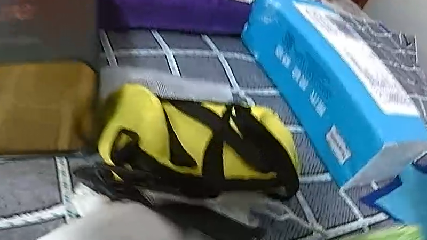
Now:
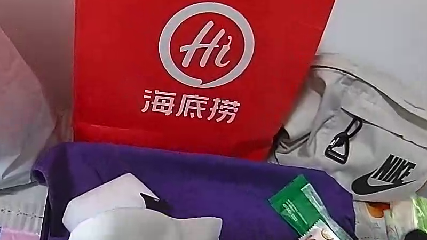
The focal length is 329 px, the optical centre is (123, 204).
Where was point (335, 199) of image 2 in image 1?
out of view
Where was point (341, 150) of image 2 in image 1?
out of view
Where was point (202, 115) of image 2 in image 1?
out of view
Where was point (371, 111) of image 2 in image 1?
out of view
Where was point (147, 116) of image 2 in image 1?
out of view
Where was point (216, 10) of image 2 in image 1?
out of view
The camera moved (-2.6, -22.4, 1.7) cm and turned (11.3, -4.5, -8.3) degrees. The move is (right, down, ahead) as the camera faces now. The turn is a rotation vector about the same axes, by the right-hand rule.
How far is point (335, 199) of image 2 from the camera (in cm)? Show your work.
Same point in image 1: out of view, so can't triangulate
Depth ~ 33.3 cm
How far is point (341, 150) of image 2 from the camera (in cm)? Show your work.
Same point in image 1: out of view, so can't triangulate
Depth ~ 34.0 cm
